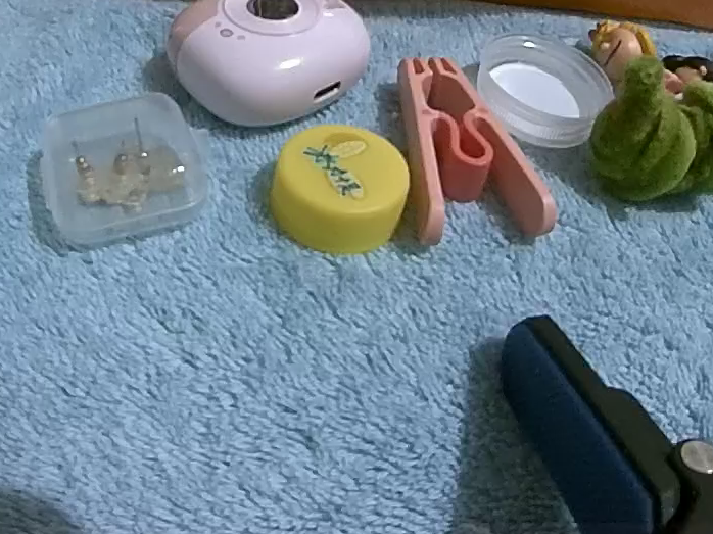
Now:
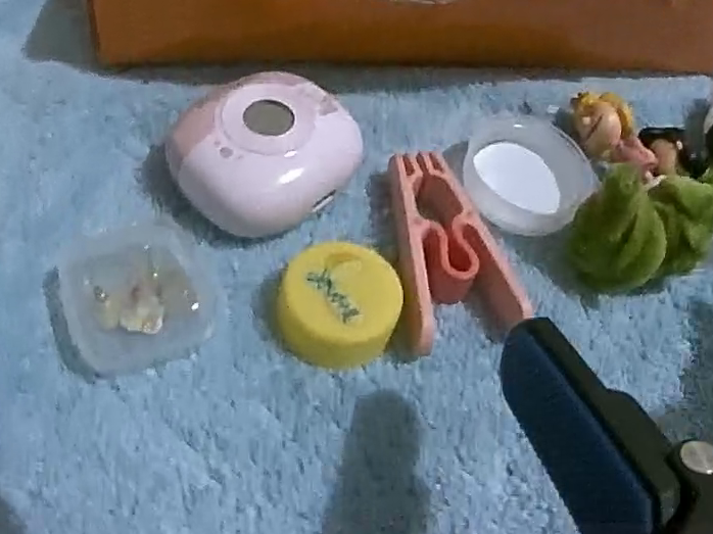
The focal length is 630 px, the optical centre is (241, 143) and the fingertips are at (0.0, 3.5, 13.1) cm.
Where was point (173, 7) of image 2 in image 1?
out of view
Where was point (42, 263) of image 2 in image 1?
[28, 144]
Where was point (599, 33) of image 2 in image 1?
out of view
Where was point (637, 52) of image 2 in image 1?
[656, 1]
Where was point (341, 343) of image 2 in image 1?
[340, 217]
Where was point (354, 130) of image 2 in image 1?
[362, 29]
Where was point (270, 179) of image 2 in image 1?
[271, 63]
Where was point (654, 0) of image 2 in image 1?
out of view
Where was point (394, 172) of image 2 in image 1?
[403, 74]
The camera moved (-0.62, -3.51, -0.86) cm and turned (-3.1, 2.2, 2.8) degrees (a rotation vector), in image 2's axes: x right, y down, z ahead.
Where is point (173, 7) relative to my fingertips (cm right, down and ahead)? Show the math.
Same point in image 1: out of view, so can't triangulate
Depth by eye ~ 18.7 cm
Right of the camera = (x - centre x) * depth / focal length = (173 - 241) * 18.7 / 630 = -2.0 cm
Down from the camera = (y - centre y) * depth / focal length = (7 - 143) * 18.7 / 630 = -4.0 cm
Offset = (right, down, depth) - fingertips = (-2.0, -4.0, 18.7) - (0.0, 3.5, 13.1) = (-2.0, -7.5, 5.6) cm
Between the fingers? no
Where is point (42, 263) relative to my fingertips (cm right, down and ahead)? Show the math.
Same point in image 1: (28, 144)
Lens distortion: small
Corrected for the turn = (28, 144) rotated by (3.1, -2.2, -2.8) degrees = (0, 121)
Shift in y = 121 - 263 = -142 px
Pixels from centre = 121 - 143 = -22 px
Depth = (focal length * move down - pixels from centre * move ahead) / shift = (630 * (-3.51) - (-22) * (-0.86)) / (-142) = (-2211.3 - 18.92) / (-142) = -2230.22 / (-142) = 15.7 cm
Right of the camera ~ -5.2 cm
Down from the camera ~ 3.1 cm
Offset = (right, down, depth) - fingertips = (-5.2, 3.1, 15.7) - (0.0, 3.5, 13.1) = (-5.2, -0.4, 2.6) cm
Between the fingers? no
